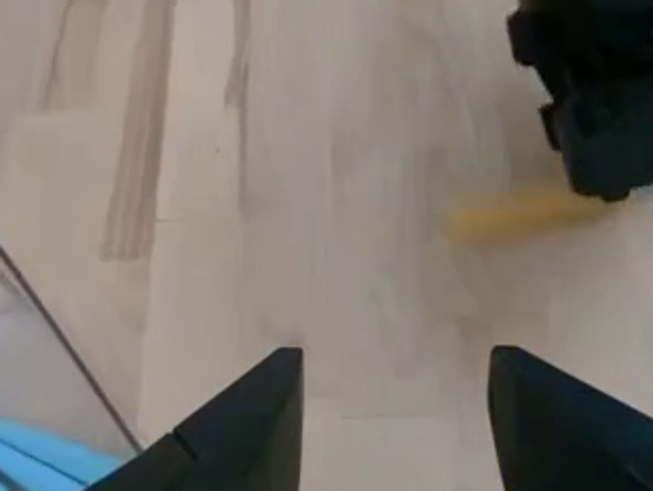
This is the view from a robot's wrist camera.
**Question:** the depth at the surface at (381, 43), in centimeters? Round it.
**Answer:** 40 cm

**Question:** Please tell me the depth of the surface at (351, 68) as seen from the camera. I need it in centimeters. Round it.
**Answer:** 40 cm

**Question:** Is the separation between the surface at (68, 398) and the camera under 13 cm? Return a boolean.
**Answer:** False

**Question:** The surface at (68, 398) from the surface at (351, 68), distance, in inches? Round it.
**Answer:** 9 in

